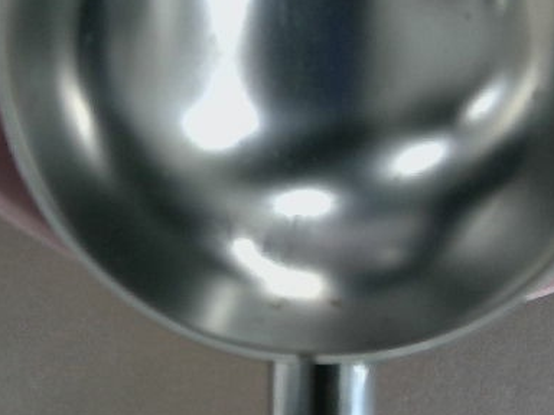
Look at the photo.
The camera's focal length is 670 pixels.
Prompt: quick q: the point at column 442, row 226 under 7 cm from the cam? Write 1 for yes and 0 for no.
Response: 0

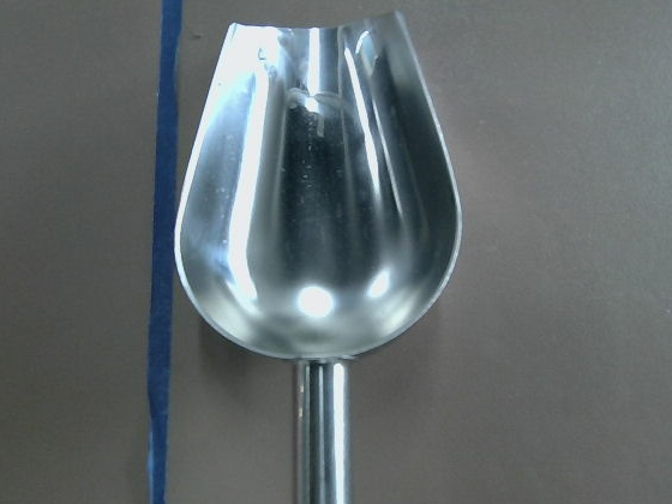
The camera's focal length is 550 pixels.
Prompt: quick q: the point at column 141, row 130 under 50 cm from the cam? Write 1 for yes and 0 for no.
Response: 1

